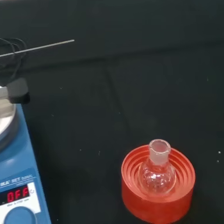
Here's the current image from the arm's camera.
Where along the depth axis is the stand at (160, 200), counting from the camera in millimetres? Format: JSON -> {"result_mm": 440}
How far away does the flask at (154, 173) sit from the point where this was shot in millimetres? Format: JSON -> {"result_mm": 461}
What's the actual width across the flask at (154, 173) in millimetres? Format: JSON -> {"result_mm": 44}
